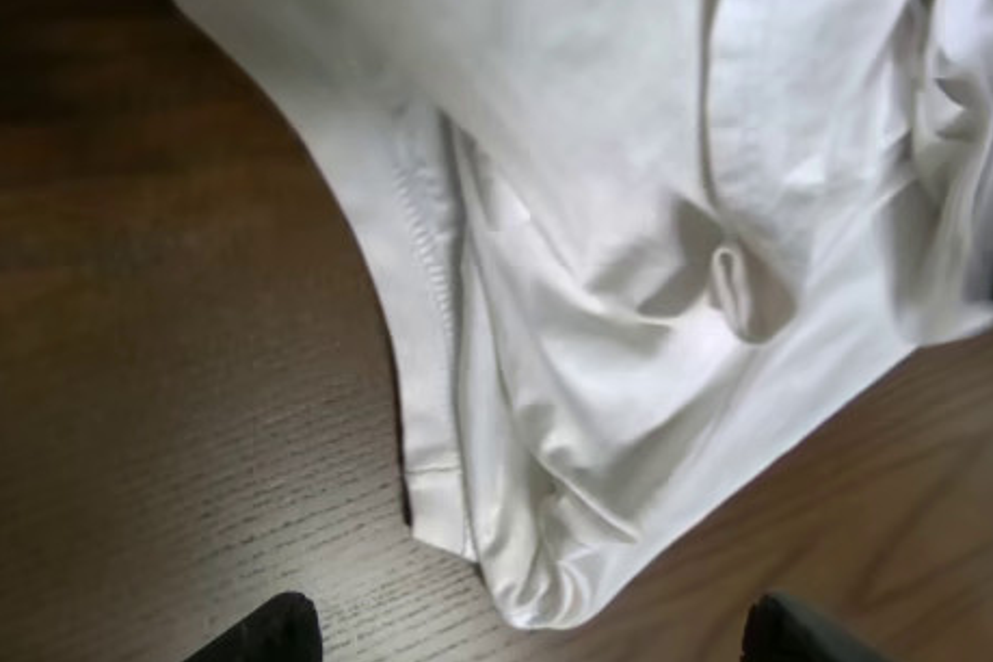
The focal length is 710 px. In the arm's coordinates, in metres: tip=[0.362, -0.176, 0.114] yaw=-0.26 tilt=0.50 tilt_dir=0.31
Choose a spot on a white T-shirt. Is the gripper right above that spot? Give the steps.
White T-shirt: at (686, 187)
Where the gripper would land: (354, 420)
Offset right in the picture ≈ 0.099 m
Offset up in the picture ≈ 0.068 m
Picture right, in the arm's axes = (cos(yaw), sin(yaw)) = (cos(-0.26), sin(-0.26)) = (0.966, -0.257)
Picture up, in the arm's axes = (-sin(yaw), cos(yaw)) = (0.257, 0.966)
Move = offset right · picture right + offset up · picture up = 0.099 · (0.966, -0.257) + 0.068 · (0.257, 0.966) = (0.113, 0.040) m
Goal = tip + move = (0.362, -0.176) + (0.113, 0.040) = (0.475, -0.136) m
Distance to move = √(0.113² + 0.040²) = 0.120 m
Lined up (within 0.02 m)? 0.120 ≥ 0.02, so no
